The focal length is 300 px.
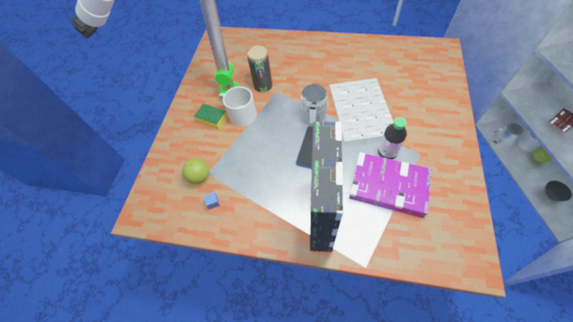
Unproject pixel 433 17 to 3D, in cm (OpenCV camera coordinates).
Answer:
(112.3, -109.9, 227.1)

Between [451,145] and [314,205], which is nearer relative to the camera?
[314,205]

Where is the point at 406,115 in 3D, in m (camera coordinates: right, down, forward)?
(0.387, -0.148, 0.959)

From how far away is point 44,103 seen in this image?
1.26 m

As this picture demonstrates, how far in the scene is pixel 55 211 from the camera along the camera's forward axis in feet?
5.41

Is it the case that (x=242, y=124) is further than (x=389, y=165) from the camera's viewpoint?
Yes

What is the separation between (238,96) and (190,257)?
90.7 centimetres

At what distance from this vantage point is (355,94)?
1003mm

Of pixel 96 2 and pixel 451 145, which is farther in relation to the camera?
pixel 451 145

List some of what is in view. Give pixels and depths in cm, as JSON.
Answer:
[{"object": "box", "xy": [326, 186], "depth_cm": 53.8}, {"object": "jar", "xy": [259, 68], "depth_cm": 94.9}, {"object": "book", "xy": [361, 110], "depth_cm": 96.7}, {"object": "bottle", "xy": [392, 139], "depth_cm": 79.4}]

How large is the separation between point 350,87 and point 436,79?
300 millimetres

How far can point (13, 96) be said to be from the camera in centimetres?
113.4

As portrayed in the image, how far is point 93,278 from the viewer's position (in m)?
1.45

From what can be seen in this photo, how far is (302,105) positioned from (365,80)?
0.28m

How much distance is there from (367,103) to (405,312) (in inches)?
36.96

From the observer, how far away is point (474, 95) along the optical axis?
1582 mm

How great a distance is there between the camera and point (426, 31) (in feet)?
7.20

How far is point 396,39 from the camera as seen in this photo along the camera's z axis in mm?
1142
